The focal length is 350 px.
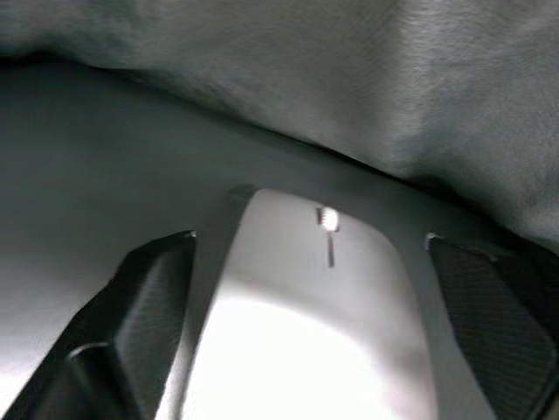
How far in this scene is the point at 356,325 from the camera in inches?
3.17

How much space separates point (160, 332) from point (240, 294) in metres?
0.02

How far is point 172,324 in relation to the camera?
83 mm

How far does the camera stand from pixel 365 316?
83mm

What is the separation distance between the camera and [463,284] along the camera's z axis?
83mm

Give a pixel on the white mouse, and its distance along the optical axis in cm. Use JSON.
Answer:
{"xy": [306, 315], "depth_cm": 8.1}

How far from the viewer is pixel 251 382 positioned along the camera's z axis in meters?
0.07

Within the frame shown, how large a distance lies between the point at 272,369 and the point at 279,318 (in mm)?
11

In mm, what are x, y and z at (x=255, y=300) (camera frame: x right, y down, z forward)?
(-6, 21, 80)

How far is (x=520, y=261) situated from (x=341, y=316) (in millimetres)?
40

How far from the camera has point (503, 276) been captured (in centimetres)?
6.9

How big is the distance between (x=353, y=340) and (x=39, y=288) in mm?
89

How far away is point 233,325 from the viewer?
0.07 m

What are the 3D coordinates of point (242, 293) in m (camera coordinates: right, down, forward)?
(-0.009, 0.020, 0.080)

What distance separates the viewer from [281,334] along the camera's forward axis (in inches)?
3.04
